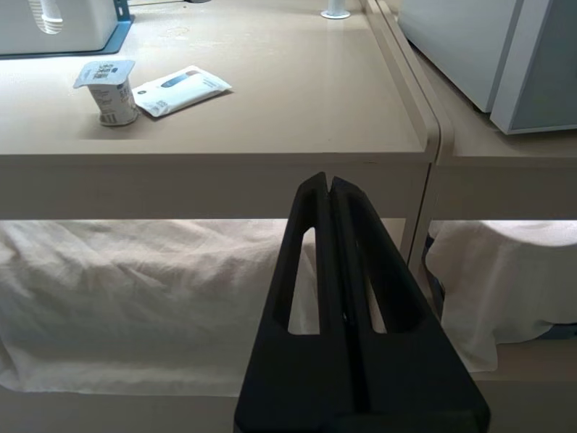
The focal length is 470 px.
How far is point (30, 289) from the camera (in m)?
0.847
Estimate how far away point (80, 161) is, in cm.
53.0
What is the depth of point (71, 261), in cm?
84.4
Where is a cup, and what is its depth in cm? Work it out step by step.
Location: (108, 93)
Opposite edges: (102, 60), (108, 126)
Apparent size = √((108 - 102)² + (126 - 60)²) = 66 px
Actual size ≈ 7.7 cm
Depth = focal length · actual size / apparent size = 470 · 7.7 / 66 = 54.8 cm
